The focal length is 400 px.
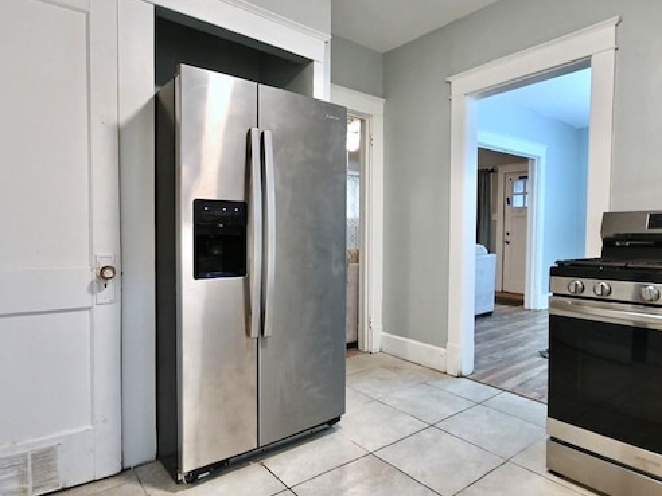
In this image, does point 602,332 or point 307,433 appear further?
point 307,433

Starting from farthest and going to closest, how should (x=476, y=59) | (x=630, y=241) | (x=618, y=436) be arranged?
1. (x=476, y=59)
2. (x=630, y=241)
3. (x=618, y=436)

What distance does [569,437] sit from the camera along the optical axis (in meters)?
1.65

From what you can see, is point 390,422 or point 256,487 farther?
point 390,422

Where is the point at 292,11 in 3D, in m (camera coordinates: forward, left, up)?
(2.33, 0.22, 1.37)

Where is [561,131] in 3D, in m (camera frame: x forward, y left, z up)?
(5.59, -3.36, 1.70)

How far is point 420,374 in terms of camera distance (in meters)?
3.06

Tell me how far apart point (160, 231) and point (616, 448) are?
2145 mm

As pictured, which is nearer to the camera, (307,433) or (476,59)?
(307,433)

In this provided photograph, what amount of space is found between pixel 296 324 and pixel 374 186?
1.89 metres

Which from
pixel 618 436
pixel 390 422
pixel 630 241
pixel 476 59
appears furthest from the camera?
pixel 476 59

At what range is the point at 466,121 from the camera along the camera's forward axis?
2.89 meters

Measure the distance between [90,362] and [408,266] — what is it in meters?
2.36

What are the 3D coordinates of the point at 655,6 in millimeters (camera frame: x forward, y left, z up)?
(1900, -1631, 1215)

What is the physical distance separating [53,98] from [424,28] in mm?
2564

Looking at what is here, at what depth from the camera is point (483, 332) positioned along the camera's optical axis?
433 centimetres

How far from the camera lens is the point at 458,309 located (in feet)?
9.80

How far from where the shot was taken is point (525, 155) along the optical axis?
510 centimetres

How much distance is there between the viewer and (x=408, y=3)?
2.74 m

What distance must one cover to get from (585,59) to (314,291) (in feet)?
6.60

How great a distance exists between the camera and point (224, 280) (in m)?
1.77

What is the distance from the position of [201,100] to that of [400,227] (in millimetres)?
2156

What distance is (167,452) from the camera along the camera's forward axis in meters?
1.85
